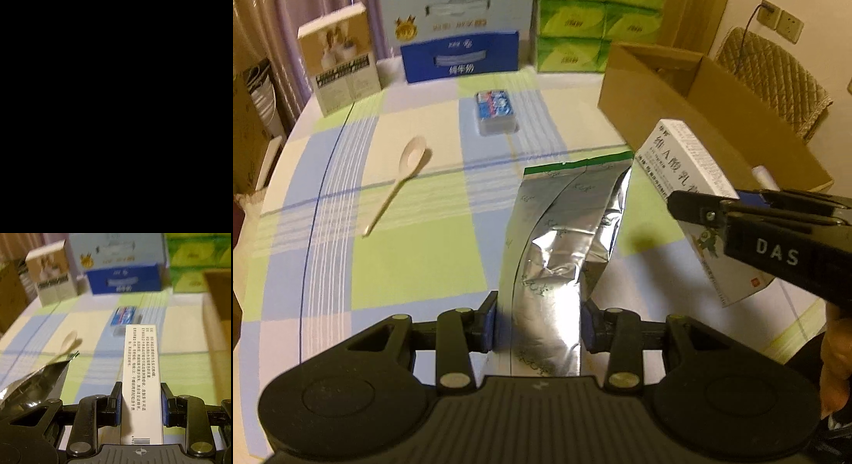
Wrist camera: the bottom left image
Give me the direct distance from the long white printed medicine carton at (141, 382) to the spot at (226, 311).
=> about 37.8 cm
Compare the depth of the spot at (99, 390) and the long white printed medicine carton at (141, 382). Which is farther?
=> the spot at (99, 390)
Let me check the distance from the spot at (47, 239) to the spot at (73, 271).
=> about 114.6 cm
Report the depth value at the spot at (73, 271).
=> about 63.2 cm
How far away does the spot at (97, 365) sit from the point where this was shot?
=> about 42.2 cm
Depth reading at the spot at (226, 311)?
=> about 40.8 cm
